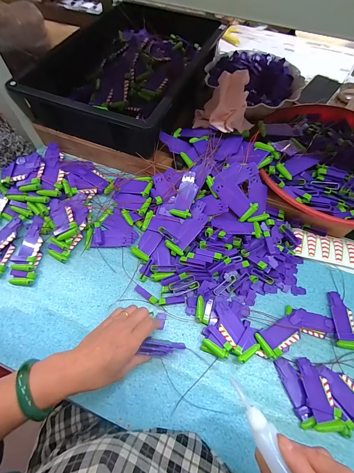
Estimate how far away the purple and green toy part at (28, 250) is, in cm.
45.4
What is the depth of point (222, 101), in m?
0.425
